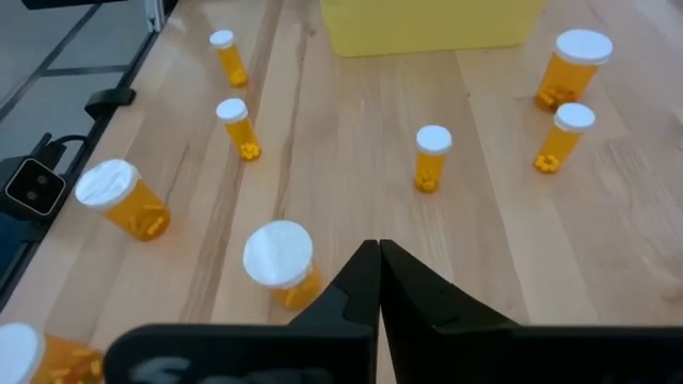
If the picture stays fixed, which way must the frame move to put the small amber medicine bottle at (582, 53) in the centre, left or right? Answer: Right.
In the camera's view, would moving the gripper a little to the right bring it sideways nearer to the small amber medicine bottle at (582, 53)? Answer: Yes.
